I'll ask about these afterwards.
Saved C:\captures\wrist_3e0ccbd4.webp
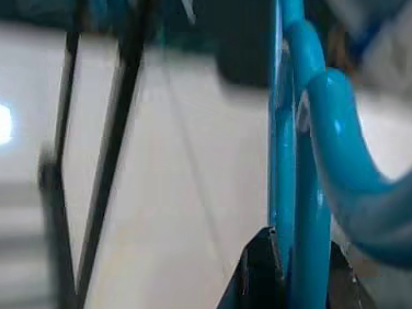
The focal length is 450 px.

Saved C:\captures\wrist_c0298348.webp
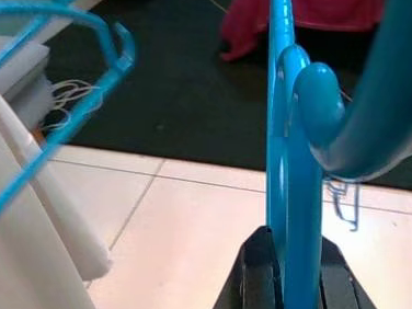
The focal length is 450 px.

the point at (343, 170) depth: 0.057 m.
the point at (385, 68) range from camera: 0.051 m.
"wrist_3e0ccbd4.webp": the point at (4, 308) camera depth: 0.736 m.
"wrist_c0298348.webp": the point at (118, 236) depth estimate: 1.076 m.
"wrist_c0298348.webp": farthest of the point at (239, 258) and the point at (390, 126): The point at (239, 258).
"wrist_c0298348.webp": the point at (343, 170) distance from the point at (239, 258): 0.032 m.
